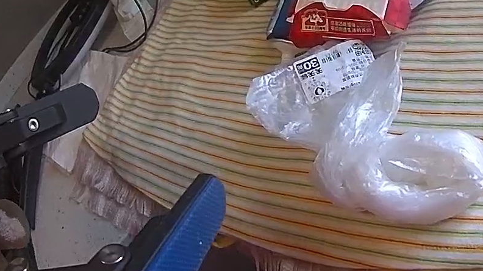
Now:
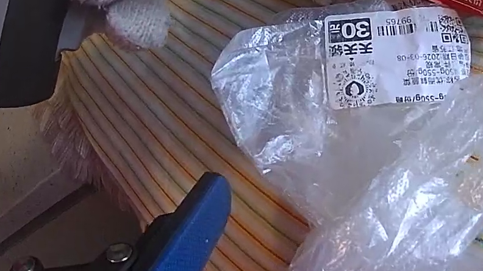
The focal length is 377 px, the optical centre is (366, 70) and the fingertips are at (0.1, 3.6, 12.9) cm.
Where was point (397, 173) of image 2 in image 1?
[348, 108]
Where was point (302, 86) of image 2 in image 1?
[292, 98]
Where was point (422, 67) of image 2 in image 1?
[349, 70]
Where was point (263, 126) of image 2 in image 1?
[279, 120]
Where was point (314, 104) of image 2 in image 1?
[301, 105]
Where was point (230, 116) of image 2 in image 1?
[261, 119]
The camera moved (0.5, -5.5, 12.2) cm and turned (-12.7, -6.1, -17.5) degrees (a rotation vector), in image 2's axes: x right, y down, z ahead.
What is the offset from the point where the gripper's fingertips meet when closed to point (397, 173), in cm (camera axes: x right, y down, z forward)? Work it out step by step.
In image 1: (348, 108)
Lens distortion: small
Without the rotation = (348, 108) rotated by (12.7, 6.1, 17.5) degrees = (390, 24)
Shift in y = 24 - 173 = -149 px
Pixels from centre = 24 - 70 = -46 px
Depth = (focal length × move down - pixels from centre × move ahead) / shift = (377 × (-5.5) - (-46) × 12.2) / (-149) = (-2073.5 - (-561.2)) / (-149) = -1512.3 / (-149) = 10.1 cm
Right of the camera ≈ 0.9 cm
Down from the camera ≈ 2.9 cm
Offset = (right, down, depth) - fingertips = (0.9, 2.9, 10.1) - (0.1, 3.6, 12.9) = (0.8, -0.7, -2.8) cm
Would closing now pinch that exact spot? maybe
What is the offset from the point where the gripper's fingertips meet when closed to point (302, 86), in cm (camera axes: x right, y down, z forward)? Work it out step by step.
In image 1: (292, 98)
Lens distortion: small
Without the rotation = (292, 98) rotated by (12.7, 6.1, 17.5) degrees = (340, -2)
Shift in y = -2 - 86 = -88 px
Pixels from centre = -2 - 70 = -72 px
Depth = (focal length × move down - pixels from centre × move ahead) / shift = (377 × (-5.5) - (-72) × 12.2) / (-88) = (-2073.5 - (-878.4)) / (-88) = -1195.1 / (-88) = 13.6 cm
Right of the camera = (x - centre x) × depth / focal length = (302 - 366) × 13.6 / 377 = -2.3 cm
Down from the camera = (y - centre y) × depth / focal length = (86 - 70) × 13.6 / 377 = 0.6 cm
Offset = (right, down, depth) - fingertips = (-2.3, 0.6, 13.6) - (0.1, 3.6, 12.9) = (-2.4, -3.0, 0.7) cm
Would closing now pinch that exact spot? no
